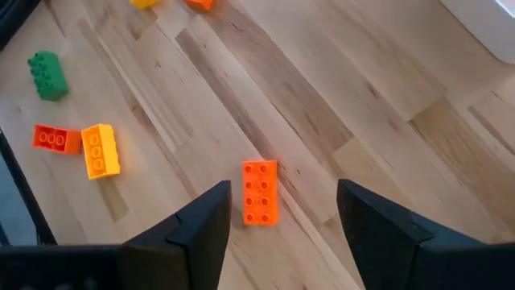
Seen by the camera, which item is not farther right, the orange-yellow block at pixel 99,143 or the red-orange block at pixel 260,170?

the orange-yellow block

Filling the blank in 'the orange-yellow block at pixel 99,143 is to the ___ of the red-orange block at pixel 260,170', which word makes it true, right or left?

left

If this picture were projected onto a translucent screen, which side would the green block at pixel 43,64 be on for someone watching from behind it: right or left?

right

